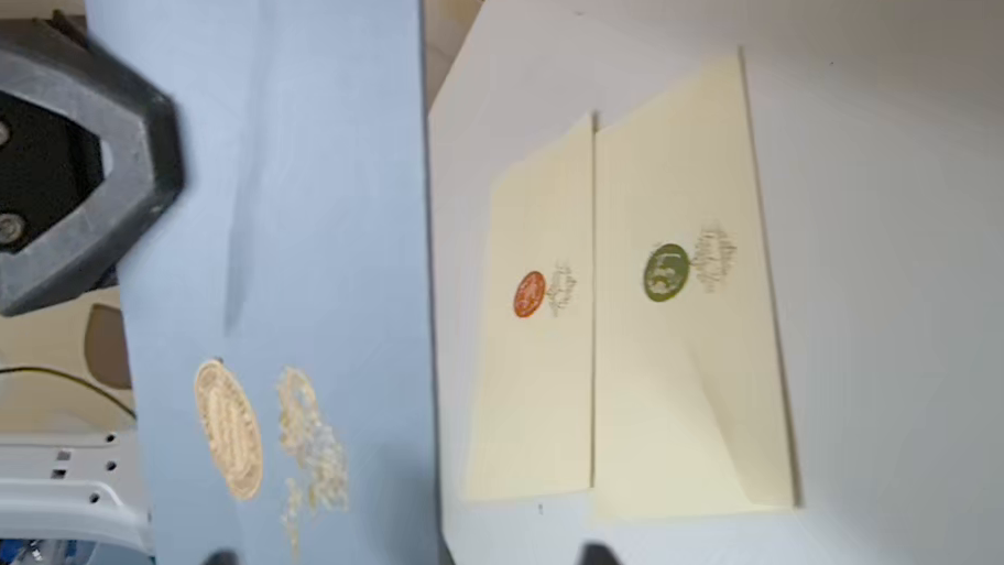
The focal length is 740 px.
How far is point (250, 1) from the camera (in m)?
0.124
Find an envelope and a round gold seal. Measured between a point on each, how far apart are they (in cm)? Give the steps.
Envelope: at (688, 432), depth ~ 33.5 cm
Round gold seal: at (219, 395), depth ~ 15.7 cm
Difference in the image plane ~ 18.1 cm
Depth difference = 33.5 - 15.7 = 17.8 cm
Total distance = sqrt(difference in the image plane**2 + depth difference**2) = sqrt(18.1**2 + 17.8**2) = 25.4 cm
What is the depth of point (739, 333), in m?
0.331
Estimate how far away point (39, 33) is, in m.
0.191
